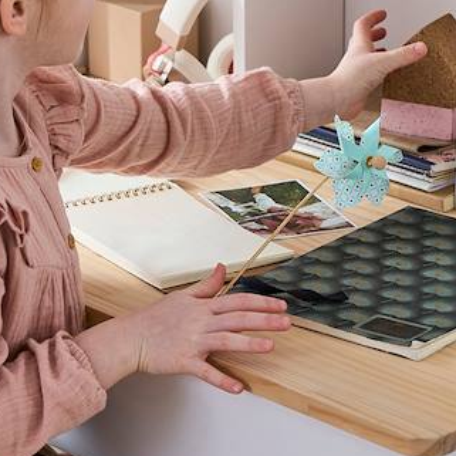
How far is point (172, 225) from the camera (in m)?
1.796
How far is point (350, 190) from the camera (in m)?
1.673
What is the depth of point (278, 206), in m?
1.844
